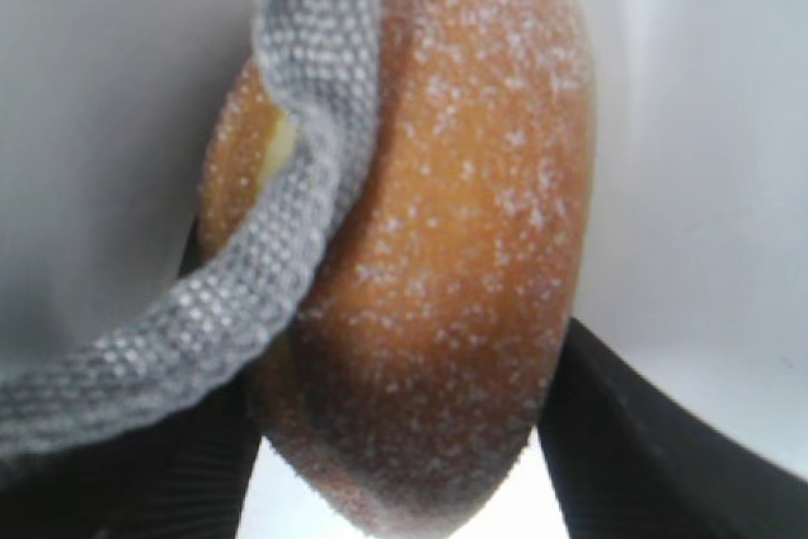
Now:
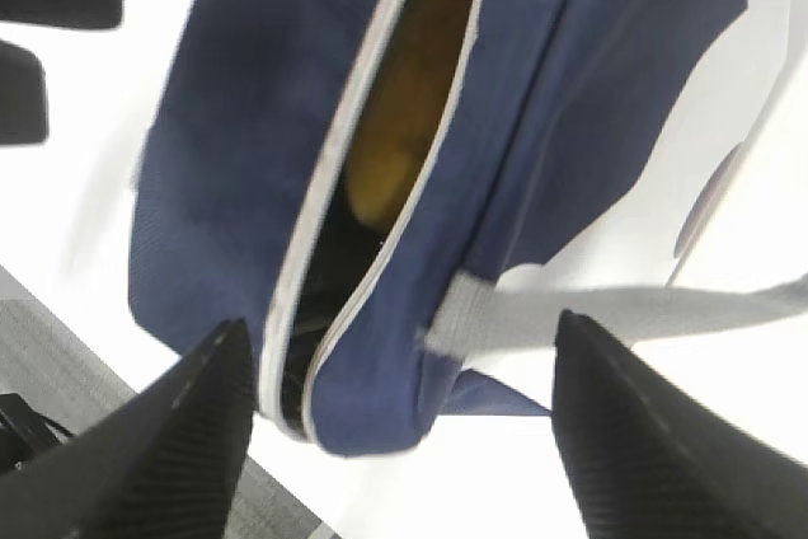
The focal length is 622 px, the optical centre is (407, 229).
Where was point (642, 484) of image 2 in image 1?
on the gripper
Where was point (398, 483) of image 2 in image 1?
out of view
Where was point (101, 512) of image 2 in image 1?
on the gripper
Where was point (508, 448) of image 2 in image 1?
out of view
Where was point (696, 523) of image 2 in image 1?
on the gripper
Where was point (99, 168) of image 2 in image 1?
out of view
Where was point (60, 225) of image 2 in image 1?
out of view
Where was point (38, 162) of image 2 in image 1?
out of view
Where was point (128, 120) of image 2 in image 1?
out of view
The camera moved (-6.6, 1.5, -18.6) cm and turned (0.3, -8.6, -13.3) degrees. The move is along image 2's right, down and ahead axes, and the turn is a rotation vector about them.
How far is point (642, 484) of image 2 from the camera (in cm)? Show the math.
Same point in image 1: it moves with the camera, so can't triangulate
Depth ≈ 8.0 cm
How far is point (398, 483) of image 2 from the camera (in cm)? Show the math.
Same point in image 1: out of view, so can't triangulate
Depth ≈ 38.2 cm
